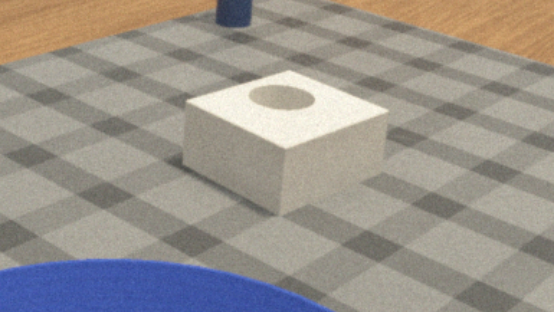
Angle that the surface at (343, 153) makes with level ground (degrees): 90
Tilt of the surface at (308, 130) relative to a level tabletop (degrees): 1
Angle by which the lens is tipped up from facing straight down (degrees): 65
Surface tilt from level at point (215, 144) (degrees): 90
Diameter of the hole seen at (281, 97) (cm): 3.1
